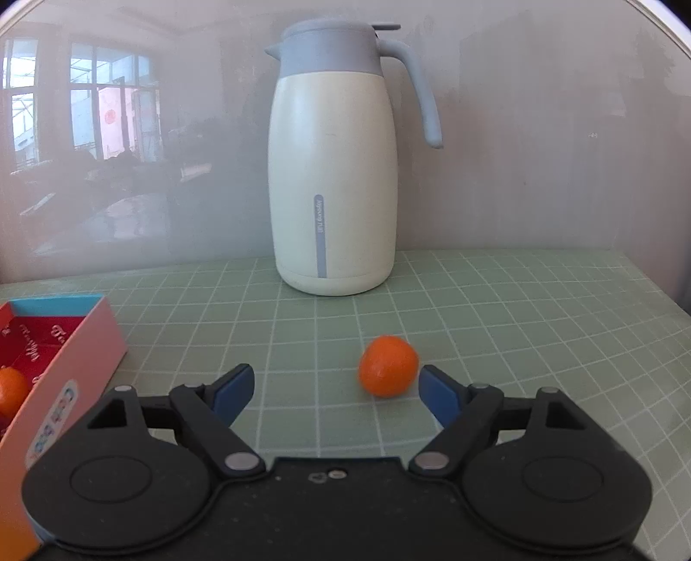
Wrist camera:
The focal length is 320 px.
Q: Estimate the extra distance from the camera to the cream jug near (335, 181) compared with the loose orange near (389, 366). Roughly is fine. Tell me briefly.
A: 3in.
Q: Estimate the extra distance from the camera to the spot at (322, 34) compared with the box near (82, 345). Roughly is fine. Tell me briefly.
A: 1in.
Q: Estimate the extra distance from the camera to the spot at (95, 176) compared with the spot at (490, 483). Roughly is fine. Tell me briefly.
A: 12in.
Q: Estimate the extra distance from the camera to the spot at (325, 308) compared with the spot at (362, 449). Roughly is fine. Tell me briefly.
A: 5in.
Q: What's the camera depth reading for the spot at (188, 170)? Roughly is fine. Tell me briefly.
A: Around 14in.
